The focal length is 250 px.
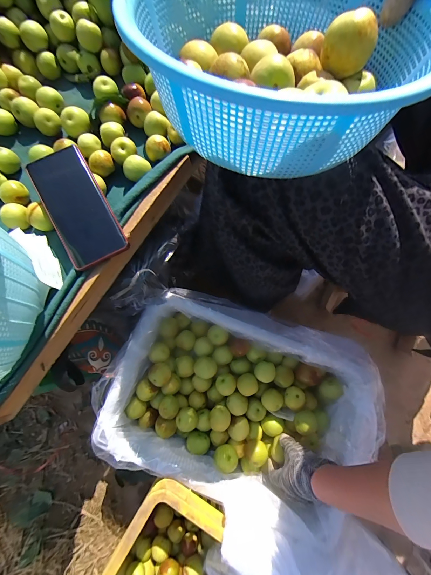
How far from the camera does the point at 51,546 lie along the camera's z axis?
22.62 inches

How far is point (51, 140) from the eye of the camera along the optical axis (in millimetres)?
406

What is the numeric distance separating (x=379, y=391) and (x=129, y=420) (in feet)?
1.479

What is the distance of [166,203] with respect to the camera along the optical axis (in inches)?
15.35

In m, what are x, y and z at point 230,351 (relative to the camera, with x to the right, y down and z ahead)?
(0.029, 0.129, 0.507)

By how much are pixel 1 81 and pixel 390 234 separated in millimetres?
594

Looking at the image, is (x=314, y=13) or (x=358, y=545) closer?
(x=314, y=13)

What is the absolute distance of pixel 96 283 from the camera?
1.144ft

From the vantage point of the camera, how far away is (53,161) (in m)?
0.343

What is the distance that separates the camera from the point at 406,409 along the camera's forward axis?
642 millimetres

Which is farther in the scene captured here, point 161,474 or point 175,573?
point 175,573

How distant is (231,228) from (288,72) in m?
0.163

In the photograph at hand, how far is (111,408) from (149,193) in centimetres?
36.3

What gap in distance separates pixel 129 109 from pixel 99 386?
45.4 centimetres

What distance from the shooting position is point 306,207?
11.36 inches

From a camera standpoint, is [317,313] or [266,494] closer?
[266,494]

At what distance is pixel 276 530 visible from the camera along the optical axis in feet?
1.290

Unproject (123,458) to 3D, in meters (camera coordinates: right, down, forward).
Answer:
(-0.152, 0.283, 0.414)

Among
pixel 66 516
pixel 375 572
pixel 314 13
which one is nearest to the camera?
pixel 314 13

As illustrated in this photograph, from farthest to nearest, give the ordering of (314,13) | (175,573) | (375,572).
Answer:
1. (175,573)
2. (375,572)
3. (314,13)

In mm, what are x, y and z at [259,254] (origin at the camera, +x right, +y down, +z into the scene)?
(63, -47, 354)

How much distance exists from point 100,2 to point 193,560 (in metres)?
0.959

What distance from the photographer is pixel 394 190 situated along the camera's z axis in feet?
0.886
